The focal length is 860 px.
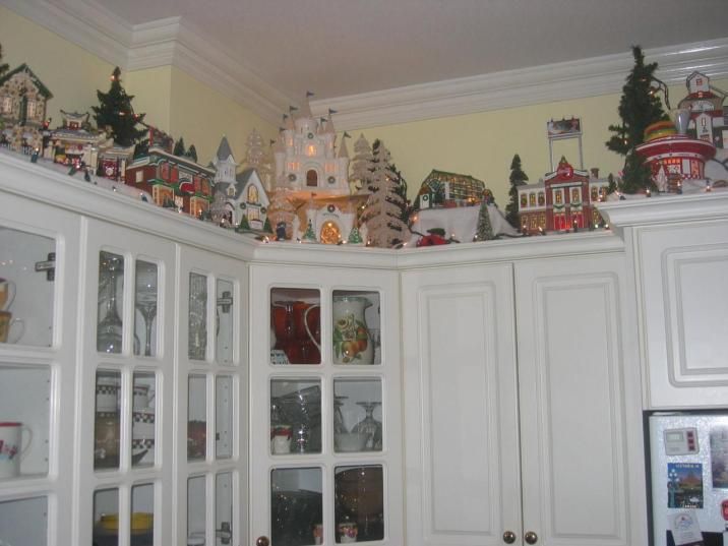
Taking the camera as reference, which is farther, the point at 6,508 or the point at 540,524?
the point at 540,524

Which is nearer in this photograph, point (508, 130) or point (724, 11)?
point (724, 11)

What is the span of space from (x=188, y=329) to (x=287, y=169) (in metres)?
0.82

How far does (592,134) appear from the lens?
308cm

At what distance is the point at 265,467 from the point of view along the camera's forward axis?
2541mm

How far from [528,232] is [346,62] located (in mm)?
853

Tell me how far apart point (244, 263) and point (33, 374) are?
90 cm

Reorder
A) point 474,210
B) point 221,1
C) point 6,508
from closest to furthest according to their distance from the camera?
1. point 6,508
2. point 221,1
3. point 474,210

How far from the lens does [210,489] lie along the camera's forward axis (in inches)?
91.0

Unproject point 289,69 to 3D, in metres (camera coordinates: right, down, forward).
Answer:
(-0.26, -0.71, 3.03)

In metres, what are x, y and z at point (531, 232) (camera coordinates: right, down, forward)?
(0.55, -0.13, 2.84)

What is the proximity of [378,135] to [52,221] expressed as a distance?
5.82 feet

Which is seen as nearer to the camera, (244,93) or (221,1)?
(221,1)

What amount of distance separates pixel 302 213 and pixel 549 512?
4.11ft

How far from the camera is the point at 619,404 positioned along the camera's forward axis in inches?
99.0

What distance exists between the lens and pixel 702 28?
276cm

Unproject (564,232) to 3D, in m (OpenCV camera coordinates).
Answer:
(0.63, -0.13, 2.70)

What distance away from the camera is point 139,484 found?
204cm

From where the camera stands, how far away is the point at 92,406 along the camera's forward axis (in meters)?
1.88

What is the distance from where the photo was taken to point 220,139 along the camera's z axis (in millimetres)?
2957

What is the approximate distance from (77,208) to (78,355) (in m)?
0.31

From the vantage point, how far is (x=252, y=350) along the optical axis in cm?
257

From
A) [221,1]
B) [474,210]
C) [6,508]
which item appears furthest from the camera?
[474,210]
